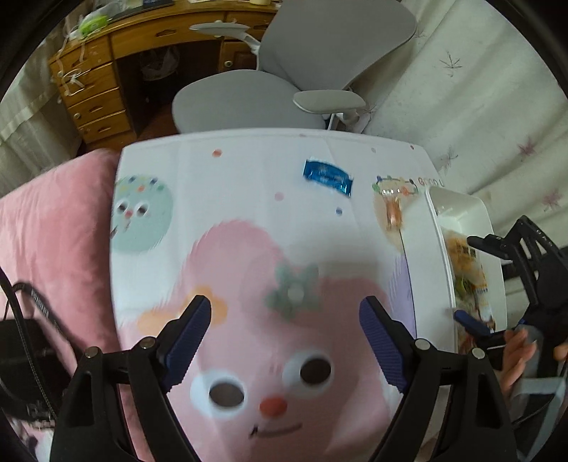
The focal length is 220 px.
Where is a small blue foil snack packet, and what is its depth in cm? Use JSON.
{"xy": [328, 175], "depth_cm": 30.5}
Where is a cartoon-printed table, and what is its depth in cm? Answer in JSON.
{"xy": [248, 185], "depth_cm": 29.0}
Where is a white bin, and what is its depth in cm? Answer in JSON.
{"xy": [424, 263], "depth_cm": 27.3}
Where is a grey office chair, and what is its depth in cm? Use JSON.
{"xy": [284, 82], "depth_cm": 67.8}
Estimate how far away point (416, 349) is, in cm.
6.7
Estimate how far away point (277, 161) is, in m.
0.314
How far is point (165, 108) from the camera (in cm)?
108.8
